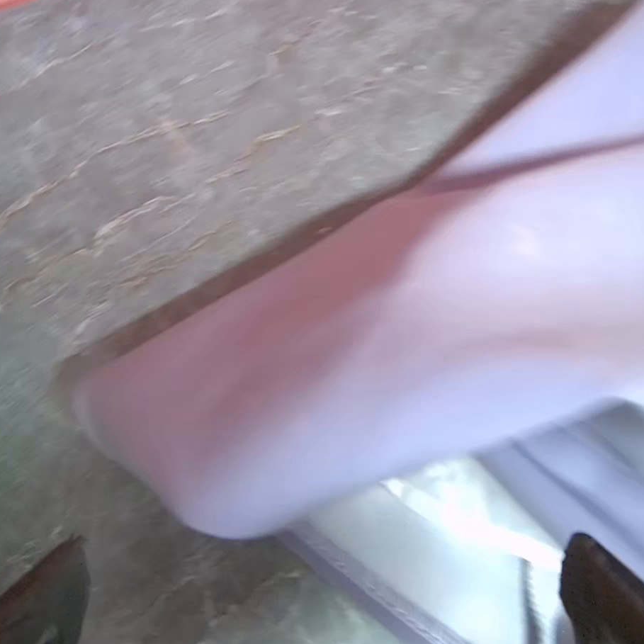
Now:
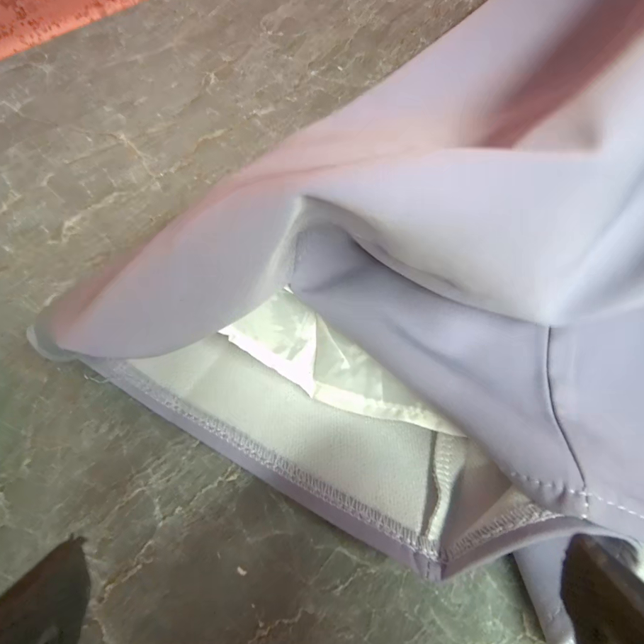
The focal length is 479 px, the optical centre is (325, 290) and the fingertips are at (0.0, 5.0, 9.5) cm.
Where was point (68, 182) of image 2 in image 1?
[103, 176]
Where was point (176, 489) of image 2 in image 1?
[230, 582]
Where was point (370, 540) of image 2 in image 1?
out of view
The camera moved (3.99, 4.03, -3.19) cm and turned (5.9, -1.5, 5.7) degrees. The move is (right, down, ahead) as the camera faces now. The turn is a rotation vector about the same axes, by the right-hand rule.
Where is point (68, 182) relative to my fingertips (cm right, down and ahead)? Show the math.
In image 1: (103, 176)
Lens distortion: small
With the camera's turn undone = (103, 176) rotated by (-5.9, 1.5, -5.7) degrees = (114, 249)
Disparity in y = 249 - 182 = 67 px
Pixels from centre = 249 - 290 = -41 px
Depth = (focal length × move down - pixels from centre × move ahead) / disparity = (479 × 4.03 - (-41) × (-3.19)) / 67 = (1930.37 - 130.79) / 67 = 1799.58 / 67 = 26.9 cm
Right of the camera ≈ -14.5 cm
Down from the camera ≈ -5.7 cm
From the fingertips = (right, down, depth) - fingertips = (-14.5, -5.7, 26.9) - (0.0, 5.0, 9.5) = (-14.5, -10.7, 17.4) cm
Is that point where the fingertips would close? no
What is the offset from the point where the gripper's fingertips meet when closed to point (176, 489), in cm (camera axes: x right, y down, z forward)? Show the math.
In image 1: (230, 582)
Lens distortion: small
With the camera's turn undone = (230, 582) rotated by (-5.9, 1.5, -5.7) degrees = (270, 661)
Disparity in y = 661 - 489 = 172 px
Pixels from centre = 661 - 290 = 371 px
Depth = (focal length × move down - pixels from centre × move ahead) / disparity = (479 × 4.03 - 371 × (-3.19)) / 172 = (1930.37 - (-1183.49)) / 172 = 3113.86 / 172 = 18.1 cm
Right of the camera ≈ -5.6 cm
Down from the camera ≈ 7.1 cm
From the fingertips = (right, down, depth) - fingertips = (-5.6, 7.1, 18.1) - (0.0, 5.0, 9.5) = (-5.6, 2.1, 8.6) cm
Is that point where the fingertips would close? no
